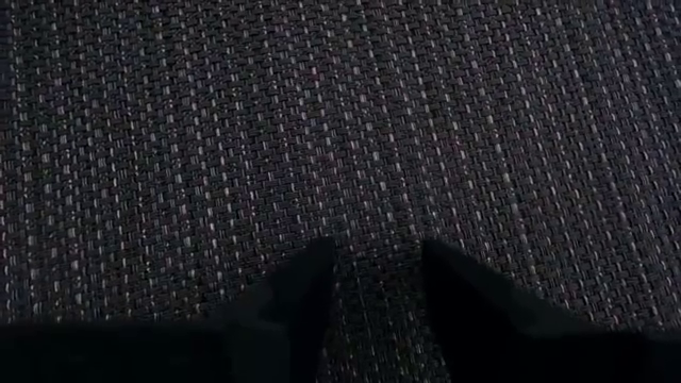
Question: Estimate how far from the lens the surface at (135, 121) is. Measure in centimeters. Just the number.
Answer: 11.5

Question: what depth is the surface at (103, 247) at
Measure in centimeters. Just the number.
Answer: 10.8

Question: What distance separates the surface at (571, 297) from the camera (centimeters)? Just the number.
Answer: 10.6

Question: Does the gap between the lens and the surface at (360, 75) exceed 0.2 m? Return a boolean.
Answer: False

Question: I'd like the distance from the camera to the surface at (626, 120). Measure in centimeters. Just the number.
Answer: 11.8

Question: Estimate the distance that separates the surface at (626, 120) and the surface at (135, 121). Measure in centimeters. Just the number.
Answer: 16.8

